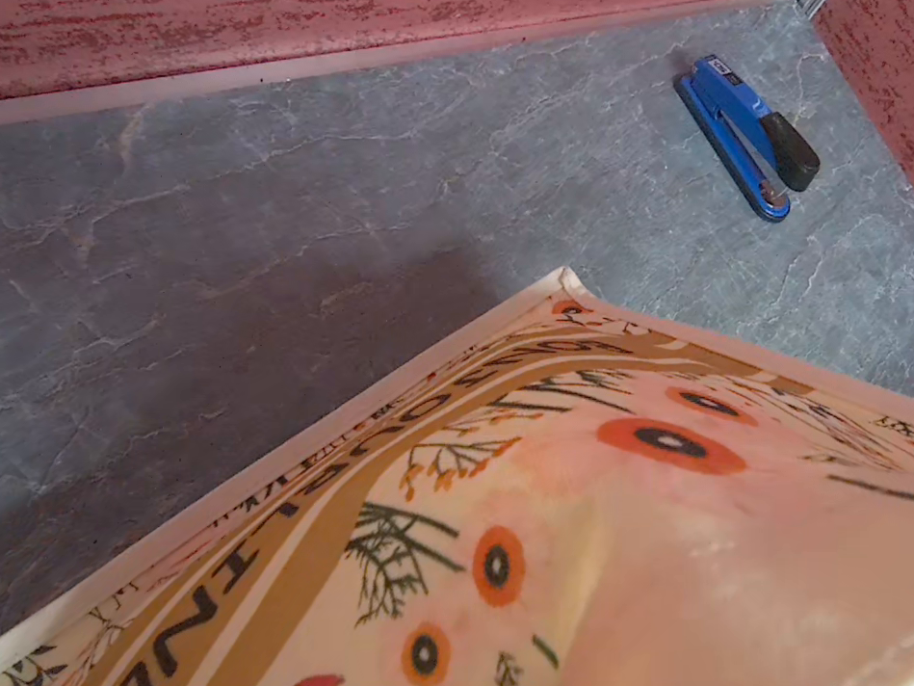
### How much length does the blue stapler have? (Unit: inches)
6 in.

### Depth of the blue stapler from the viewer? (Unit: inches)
23 in.

